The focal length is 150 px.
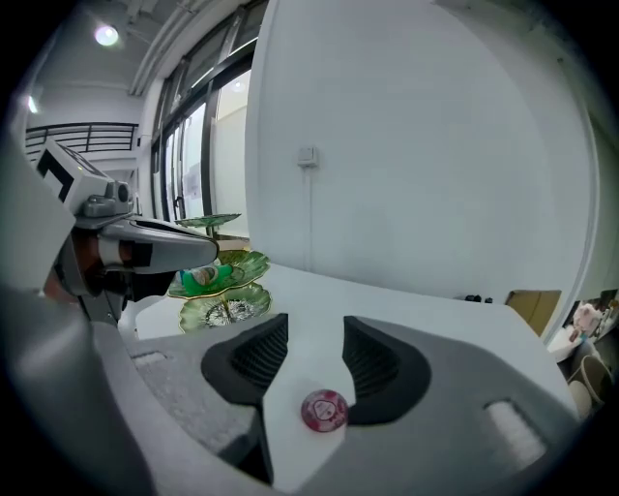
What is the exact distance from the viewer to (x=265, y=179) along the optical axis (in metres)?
0.68

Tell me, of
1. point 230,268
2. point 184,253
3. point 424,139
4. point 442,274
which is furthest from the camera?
point 442,274

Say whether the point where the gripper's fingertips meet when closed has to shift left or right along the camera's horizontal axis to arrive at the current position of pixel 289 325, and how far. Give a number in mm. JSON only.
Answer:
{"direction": "left", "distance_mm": 50}

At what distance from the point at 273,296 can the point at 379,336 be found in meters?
0.43

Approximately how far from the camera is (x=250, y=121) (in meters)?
0.61

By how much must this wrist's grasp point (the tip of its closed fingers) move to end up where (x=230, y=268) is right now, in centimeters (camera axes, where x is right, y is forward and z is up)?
(-14.6, 14.5, 0.6)

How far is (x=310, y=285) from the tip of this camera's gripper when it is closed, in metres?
0.42

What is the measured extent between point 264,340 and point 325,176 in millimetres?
613

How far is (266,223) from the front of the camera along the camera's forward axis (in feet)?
2.44

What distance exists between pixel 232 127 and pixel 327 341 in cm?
170.4

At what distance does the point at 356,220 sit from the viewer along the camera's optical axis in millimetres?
572

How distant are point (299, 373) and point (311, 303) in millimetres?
213

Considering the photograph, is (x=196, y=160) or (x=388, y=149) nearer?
(x=388, y=149)

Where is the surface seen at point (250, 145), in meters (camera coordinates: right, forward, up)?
(-0.325, 0.643, 0.510)

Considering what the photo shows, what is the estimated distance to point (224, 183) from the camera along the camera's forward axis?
123.1cm

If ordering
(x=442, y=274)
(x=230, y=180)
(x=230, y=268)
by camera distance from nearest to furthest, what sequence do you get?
(x=230, y=268)
(x=442, y=274)
(x=230, y=180)

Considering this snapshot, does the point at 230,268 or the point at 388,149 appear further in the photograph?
the point at 388,149

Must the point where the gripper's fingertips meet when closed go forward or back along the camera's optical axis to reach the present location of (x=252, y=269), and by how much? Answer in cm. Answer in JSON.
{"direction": "forward", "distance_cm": 15.8}

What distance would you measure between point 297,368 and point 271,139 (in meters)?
0.86

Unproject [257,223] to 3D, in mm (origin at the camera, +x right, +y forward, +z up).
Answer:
(-290, 744, 109)

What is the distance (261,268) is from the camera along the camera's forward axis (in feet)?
0.82

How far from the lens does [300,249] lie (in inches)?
28.00

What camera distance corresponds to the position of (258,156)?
65.6 centimetres

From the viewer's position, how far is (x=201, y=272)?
18.3 centimetres

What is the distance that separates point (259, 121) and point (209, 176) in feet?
3.40

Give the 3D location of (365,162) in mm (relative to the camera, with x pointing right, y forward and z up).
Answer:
(203, 502, 314)
